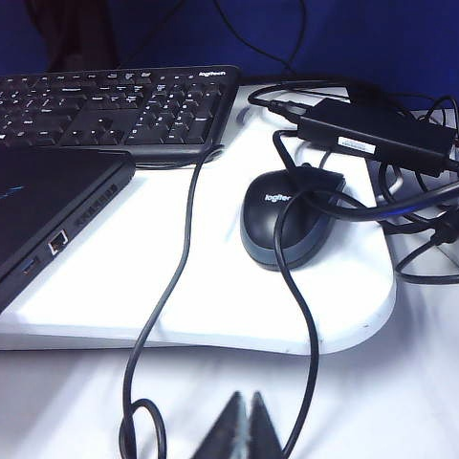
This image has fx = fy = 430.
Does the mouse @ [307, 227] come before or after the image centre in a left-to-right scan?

after

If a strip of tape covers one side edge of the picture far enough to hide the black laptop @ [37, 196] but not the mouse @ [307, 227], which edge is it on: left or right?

left

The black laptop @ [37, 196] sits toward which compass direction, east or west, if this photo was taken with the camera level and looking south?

east

